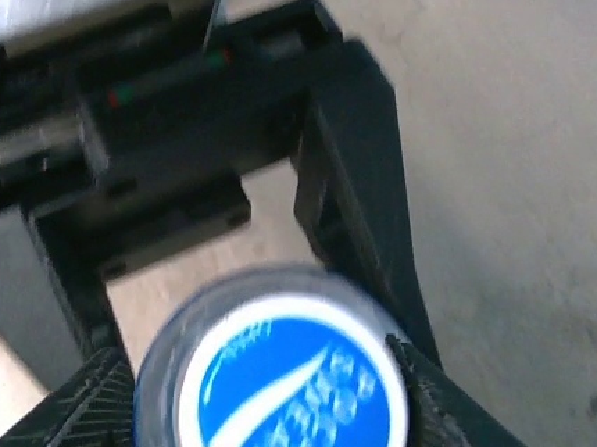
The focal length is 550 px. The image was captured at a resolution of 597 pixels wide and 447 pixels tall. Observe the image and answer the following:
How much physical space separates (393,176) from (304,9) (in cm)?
4.7

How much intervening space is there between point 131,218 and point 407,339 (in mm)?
78

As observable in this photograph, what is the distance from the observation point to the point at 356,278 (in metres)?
0.133

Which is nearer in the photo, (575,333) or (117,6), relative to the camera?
(117,6)

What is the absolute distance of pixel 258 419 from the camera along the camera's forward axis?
7.0 centimetres

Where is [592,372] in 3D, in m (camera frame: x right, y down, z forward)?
(0.198, 0.101, 0.395)

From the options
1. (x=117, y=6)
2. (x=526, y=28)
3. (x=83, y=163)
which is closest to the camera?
(x=117, y=6)

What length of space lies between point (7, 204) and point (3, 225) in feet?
0.079

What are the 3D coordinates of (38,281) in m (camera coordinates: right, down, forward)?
(-0.052, 0.012, 0.105)

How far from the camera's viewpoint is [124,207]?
0.450ft

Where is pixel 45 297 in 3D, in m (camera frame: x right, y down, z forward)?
(-0.051, 0.015, 0.105)

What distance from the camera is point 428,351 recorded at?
122mm

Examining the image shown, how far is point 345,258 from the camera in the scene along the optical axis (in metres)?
0.139

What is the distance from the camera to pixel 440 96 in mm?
526

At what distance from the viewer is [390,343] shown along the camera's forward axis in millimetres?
92

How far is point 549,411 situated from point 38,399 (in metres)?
0.335

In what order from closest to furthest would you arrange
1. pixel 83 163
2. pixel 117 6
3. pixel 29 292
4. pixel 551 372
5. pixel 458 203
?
pixel 117 6, pixel 29 292, pixel 83 163, pixel 551 372, pixel 458 203

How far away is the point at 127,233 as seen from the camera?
0.152m

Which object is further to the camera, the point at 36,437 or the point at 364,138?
the point at 364,138

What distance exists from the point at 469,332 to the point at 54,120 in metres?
0.348

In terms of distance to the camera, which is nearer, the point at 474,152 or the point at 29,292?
the point at 29,292

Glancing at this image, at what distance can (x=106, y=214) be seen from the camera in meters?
0.136
